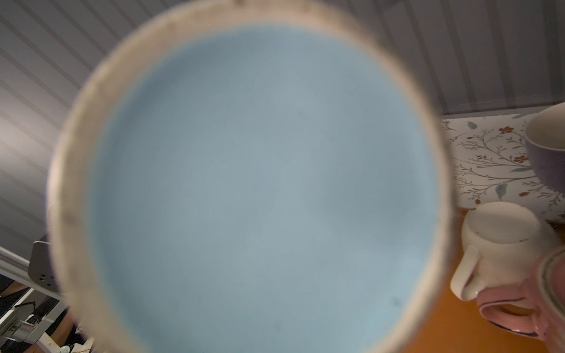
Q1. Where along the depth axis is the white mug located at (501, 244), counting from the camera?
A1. I'd say 20.1cm.

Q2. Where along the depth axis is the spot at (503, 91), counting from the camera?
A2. I'd say 40.5cm.

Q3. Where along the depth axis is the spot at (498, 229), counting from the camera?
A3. I'd say 21.1cm.

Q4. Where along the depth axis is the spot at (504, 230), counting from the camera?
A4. I'd say 20.7cm.

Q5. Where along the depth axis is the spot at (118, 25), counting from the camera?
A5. I'd say 57.2cm.

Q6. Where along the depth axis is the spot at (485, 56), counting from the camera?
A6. I'd say 38.5cm.

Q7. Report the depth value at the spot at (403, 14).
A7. The depth is 42.7cm.

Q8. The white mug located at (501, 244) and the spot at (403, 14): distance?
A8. ~45.1cm

